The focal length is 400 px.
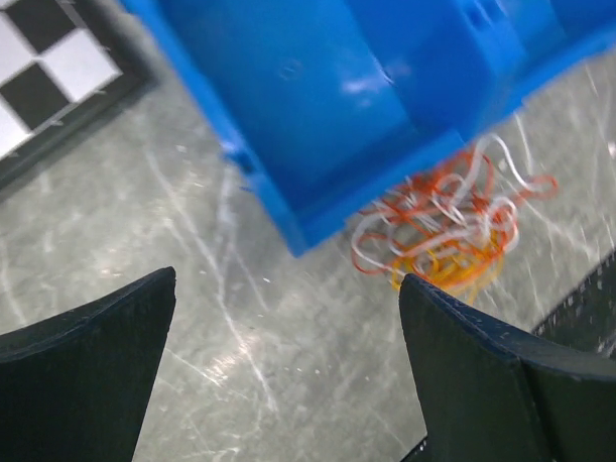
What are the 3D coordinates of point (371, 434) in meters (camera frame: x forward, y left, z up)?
(0.344, -0.056, -0.178)

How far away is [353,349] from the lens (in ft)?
1.092

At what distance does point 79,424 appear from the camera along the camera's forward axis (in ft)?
0.281

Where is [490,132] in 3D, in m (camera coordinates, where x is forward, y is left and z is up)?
(0.331, -0.153, 0.082)

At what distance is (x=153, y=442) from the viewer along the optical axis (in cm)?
31.4

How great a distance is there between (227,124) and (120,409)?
13.2cm

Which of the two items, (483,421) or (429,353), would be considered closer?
(483,421)

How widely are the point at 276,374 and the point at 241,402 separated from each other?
3.7 centimetres

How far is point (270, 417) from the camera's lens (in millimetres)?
328

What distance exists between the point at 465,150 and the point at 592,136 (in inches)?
4.77

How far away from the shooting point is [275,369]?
32.4 centimetres

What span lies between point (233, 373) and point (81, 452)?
0.241 metres

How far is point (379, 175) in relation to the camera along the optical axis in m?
0.267

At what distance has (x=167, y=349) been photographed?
308 mm

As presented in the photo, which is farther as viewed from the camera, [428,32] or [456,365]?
[428,32]

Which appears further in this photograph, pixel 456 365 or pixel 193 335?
pixel 193 335

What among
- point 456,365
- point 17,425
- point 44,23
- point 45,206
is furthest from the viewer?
point 45,206

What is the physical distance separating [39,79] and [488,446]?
1.030 ft

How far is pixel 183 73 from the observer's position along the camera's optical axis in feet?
0.608

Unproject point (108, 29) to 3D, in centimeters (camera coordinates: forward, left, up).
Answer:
(26.2, 13.5, 13.6)

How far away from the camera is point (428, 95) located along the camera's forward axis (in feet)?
0.893

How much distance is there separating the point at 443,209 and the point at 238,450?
264 mm

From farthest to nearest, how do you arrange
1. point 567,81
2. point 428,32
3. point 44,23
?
1. point 567,81
2. point 44,23
3. point 428,32
